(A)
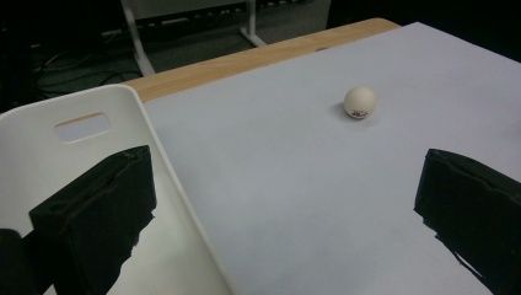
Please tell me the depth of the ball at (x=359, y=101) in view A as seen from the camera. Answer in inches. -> 13.0
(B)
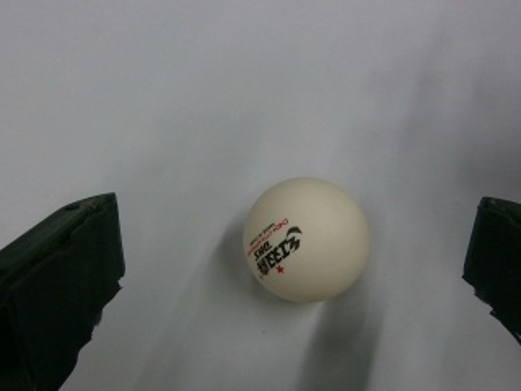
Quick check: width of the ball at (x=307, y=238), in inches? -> 1.5
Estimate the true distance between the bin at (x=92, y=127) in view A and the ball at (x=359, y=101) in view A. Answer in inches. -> 12.9
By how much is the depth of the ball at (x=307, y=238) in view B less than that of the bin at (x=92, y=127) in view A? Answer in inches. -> 8.9
